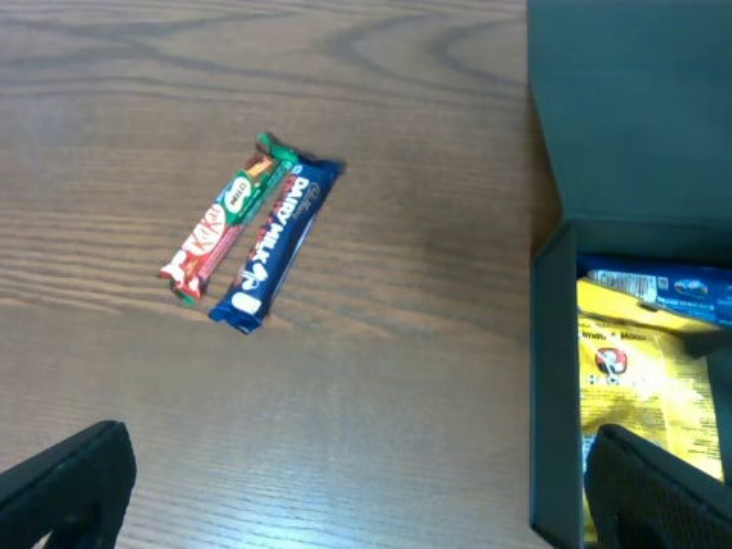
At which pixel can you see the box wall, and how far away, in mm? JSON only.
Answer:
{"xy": [557, 398], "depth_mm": 289}

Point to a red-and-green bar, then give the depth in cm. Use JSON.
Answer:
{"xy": [224, 217], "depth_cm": 37.0}

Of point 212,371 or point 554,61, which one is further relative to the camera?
point 554,61

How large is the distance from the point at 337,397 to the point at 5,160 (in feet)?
1.177

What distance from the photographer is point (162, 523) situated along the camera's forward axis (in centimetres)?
33.1

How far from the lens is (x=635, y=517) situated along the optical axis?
0.265 feet

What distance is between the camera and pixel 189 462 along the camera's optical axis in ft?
1.119

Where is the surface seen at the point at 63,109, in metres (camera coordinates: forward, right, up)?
(0.435, -0.272, 0.149)

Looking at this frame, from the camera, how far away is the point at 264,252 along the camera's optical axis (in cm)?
35.8

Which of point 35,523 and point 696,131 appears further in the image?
point 696,131

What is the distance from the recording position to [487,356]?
348mm

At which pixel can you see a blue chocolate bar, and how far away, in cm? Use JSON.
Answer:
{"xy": [276, 246], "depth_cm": 36.1}

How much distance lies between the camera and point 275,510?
0.329 metres

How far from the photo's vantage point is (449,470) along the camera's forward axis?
0.329m

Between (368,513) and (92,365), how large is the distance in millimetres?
229

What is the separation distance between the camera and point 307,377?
1.156 ft

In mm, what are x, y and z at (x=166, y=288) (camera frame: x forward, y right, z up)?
(378, -154, -11)

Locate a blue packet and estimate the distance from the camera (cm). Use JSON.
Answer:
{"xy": [694, 295], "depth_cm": 30.9}

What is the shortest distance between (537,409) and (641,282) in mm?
104

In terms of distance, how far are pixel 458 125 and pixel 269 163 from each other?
0.508ft
